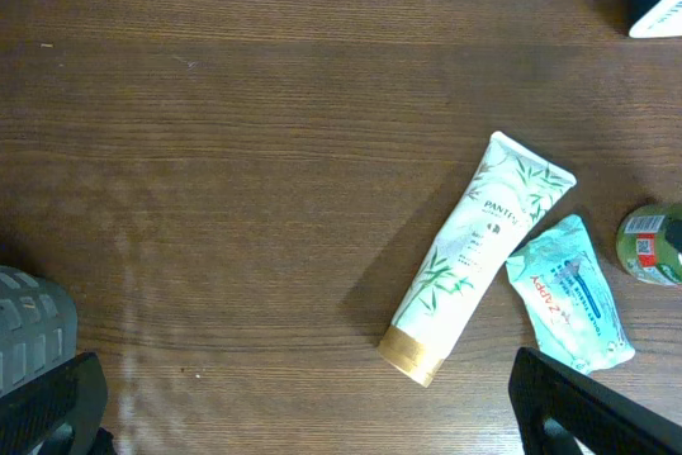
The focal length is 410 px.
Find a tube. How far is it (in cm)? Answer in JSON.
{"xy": [519, 184], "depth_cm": 33.0}
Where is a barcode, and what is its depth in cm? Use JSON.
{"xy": [645, 224], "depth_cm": 31.8}
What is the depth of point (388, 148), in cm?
35.7
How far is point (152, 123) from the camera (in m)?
0.356
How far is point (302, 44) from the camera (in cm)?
35.9
